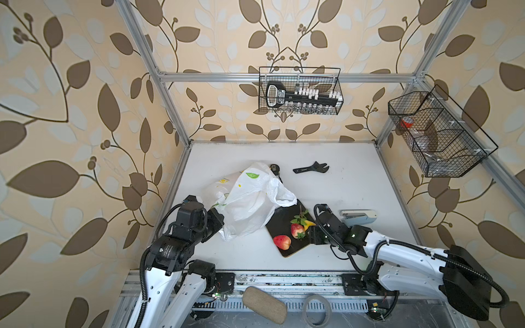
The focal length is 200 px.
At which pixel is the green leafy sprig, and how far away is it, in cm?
(301, 218), 85.8 cm
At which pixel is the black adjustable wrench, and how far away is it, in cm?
(322, 168), 109.5 cm
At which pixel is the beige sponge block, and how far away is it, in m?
(258, 300), 0.689 m
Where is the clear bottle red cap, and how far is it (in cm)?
(430, 158), 73.1 cm
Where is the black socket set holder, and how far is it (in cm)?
(277, 94), 85.5 cm
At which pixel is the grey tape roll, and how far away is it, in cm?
(327, 305), 72.2 cm
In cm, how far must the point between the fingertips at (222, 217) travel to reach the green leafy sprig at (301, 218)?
33.3
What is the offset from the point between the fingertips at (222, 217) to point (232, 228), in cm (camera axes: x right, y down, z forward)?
2.4, 6.0, 5.4
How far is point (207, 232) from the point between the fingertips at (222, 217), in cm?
13.6
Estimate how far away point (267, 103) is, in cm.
89.9
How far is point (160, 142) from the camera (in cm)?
99.5
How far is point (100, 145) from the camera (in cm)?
64.9
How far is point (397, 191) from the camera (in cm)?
106.5
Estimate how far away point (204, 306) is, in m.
0.738
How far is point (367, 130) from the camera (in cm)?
120.1
